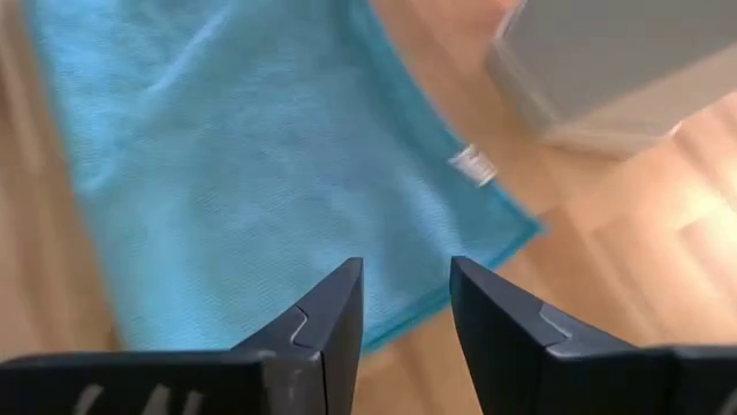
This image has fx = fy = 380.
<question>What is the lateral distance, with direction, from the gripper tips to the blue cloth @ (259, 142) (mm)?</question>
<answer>Left: 76mm</answer>
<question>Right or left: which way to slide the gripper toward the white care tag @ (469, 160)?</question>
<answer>Right</answer>
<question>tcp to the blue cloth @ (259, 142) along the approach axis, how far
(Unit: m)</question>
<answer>0.113m</answer>
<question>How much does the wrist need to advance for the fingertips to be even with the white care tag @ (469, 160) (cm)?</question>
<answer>11.9cm</answer>
